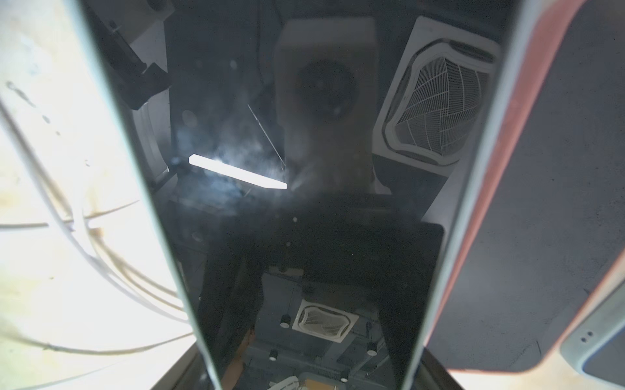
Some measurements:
Input: How far does the camera sit from point (x=206, y=331), in cm? Reply in plain English.
Output: That's 8.4 cm.
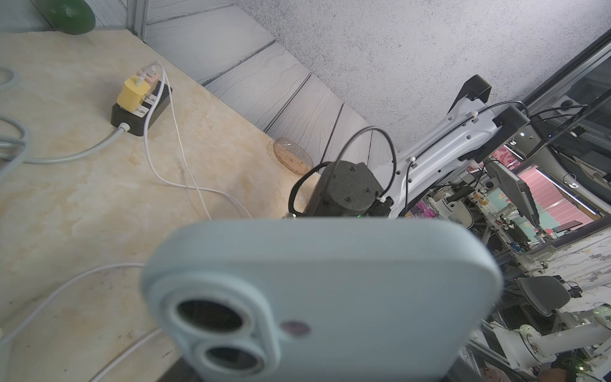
Input: How far does the camera sit from point (x=520, y=19), in cm? Reply in plain English.
Output: That's 54.9 cm.
